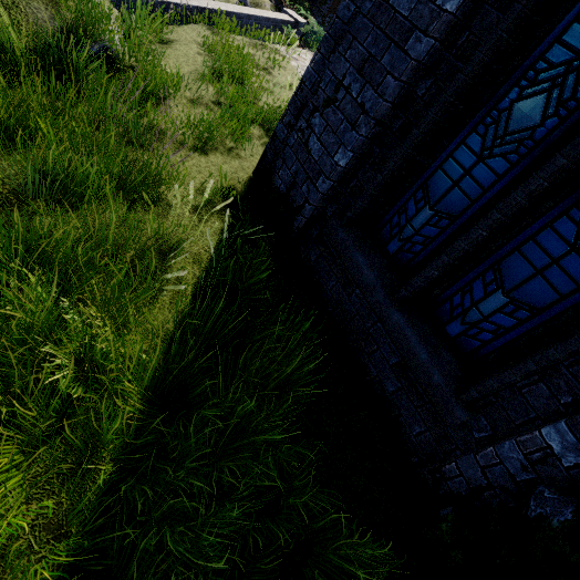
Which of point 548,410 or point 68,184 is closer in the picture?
point 548,410

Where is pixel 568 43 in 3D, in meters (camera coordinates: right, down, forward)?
(1.94, -1.73, 2.51)

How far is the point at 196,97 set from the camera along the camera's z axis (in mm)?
6157

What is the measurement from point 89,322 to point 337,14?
4.11 m

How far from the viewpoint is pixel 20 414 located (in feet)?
7.48

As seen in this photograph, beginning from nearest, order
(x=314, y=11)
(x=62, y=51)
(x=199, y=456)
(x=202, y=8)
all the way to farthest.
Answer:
1. (x=199, y=456)
2. (x=62, y=51)
3. (x=202, y=8)
4. (x=314, y=11)

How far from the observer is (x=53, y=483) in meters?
2.20

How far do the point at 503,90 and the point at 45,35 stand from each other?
5.16 metres

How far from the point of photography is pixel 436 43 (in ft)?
9.76

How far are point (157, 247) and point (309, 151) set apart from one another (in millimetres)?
2037

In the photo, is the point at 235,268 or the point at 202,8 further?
the point at 202,8

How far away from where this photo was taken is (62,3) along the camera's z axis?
478cm

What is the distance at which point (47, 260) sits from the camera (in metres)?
2.87

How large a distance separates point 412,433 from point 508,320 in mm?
1439

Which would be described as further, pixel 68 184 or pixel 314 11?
pixel 314 11

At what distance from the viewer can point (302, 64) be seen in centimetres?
1115

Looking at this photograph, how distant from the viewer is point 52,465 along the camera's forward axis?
222cm

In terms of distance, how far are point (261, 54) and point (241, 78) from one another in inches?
108

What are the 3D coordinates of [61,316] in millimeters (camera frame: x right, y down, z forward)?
(-1645, 184, 2484)

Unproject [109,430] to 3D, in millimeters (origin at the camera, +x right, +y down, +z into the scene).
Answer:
(-1235, 948, 2382)

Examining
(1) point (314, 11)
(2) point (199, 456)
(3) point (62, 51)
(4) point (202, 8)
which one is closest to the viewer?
(2) point (199, 456)

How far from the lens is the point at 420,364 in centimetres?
328

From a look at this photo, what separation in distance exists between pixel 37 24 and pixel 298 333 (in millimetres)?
4930
